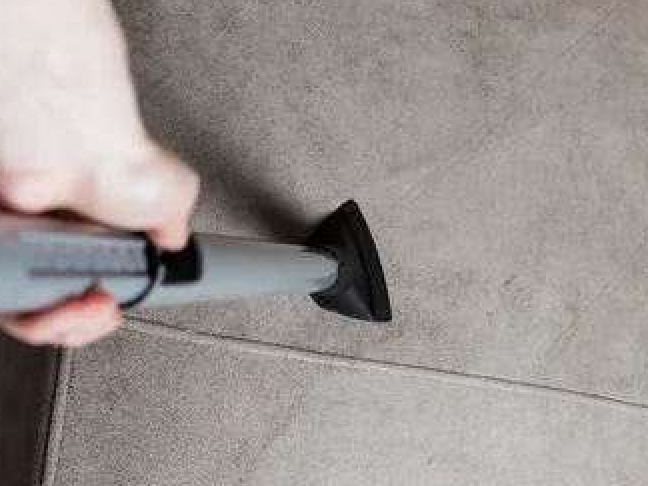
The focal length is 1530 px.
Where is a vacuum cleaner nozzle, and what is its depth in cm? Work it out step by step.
Pixel: (353, 267)
Edges: (337, 211), (367, 321)
Size in the image = sqrt((367 - 337)^2 + (321 - 211)^2) = 114 px
Actual size: about 11.0 cm
Depth = focal length * actual size / size in the image = 1530 * 11.0 / 114 = 147.6 cm
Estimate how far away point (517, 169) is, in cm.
163.7
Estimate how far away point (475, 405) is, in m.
1.553
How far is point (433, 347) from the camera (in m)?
1.546
